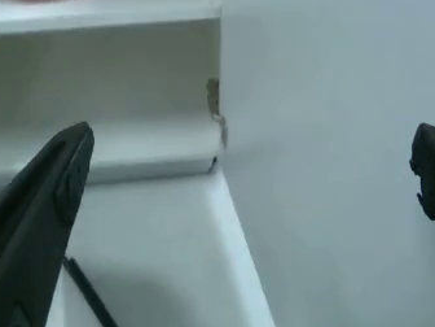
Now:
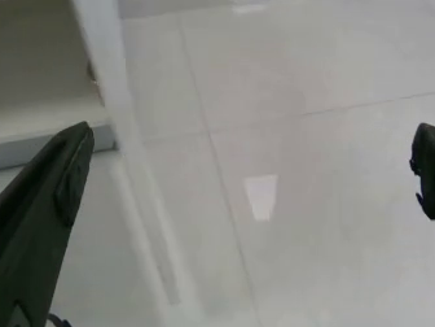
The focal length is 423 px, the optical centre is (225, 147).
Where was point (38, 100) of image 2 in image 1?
[145, 131]
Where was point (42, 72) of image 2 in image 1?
[147, 91]
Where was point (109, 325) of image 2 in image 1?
out of view
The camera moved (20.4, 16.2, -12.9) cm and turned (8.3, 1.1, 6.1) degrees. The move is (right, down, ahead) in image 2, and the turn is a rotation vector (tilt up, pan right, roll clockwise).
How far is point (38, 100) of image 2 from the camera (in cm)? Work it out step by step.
In image 1: (145, 131)
Lens distortion: small
With the camera's turn undone = (145, 131) rotated by (-8.3, -1.1, -6.1) degrees = (138, 202)
Shift in y = 202 - 100 = 102 px
Pixels from centre = 202 - 147 = 55 px
Depth = (focal length · move down - pixels from centre · move ahead) / shift = (423 · 16.2 - 55 · (-12.9)) / 102 = (6852.6 - (-709.5)) / 102 = 7562.1 / 102 = 74.1 cm
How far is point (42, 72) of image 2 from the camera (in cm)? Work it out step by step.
In image 1: (147, 91)
Lens distortion: small
With the camera's turn undone = (147, 91) rotated by (-8.3, -1.1, -6.1) degrees = (137, 161)
Shift in x = 137 - 42 = 95 px
Pixels from centre = 137 - 225 = -88 px
Depth = (focal length · move right - pixels from centre · move ahead) / shift = (423 · 20.4 - (-88) · (-12.9)) / 95 = (8629.2 - 1135.2) / 95 = 7494 / 95 = 78.9 cm
